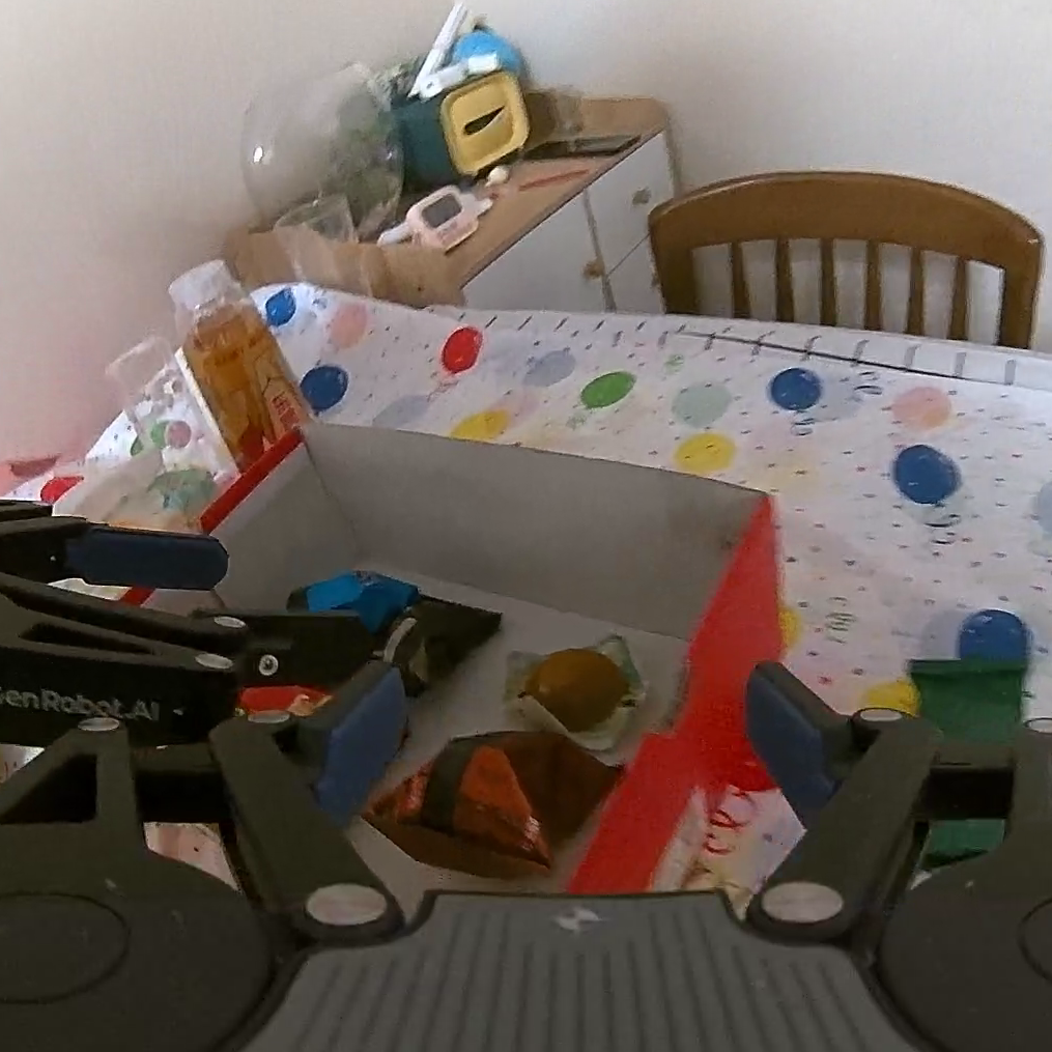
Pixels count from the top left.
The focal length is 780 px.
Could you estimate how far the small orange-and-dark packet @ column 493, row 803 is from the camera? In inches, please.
10.3 inches

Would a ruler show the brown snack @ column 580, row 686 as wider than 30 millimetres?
yes

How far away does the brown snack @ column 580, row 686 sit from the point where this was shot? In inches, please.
13.4 inches

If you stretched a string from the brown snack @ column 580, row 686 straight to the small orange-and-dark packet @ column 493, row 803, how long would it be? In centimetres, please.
9.0 centimetres

